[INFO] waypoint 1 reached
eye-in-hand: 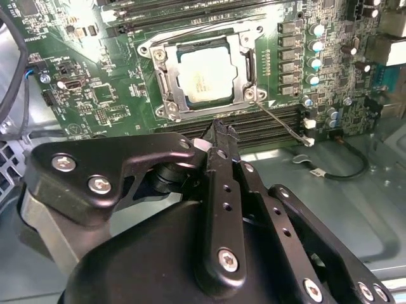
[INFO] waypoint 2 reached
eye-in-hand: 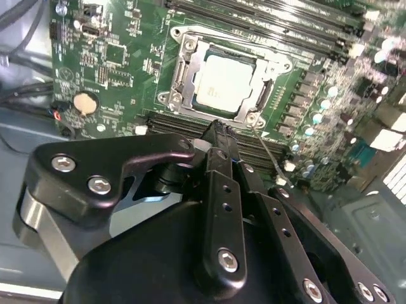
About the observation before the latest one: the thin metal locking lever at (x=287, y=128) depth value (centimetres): 24.6
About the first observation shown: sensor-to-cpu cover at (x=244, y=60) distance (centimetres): 20.5
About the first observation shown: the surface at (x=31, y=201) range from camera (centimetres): 6.8
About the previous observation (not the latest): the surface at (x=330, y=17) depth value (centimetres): 19.6
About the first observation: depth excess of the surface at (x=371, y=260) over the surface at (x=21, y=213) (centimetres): 8.4
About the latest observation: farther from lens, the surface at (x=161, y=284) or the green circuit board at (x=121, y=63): green circuit board at (x=121, y=63)
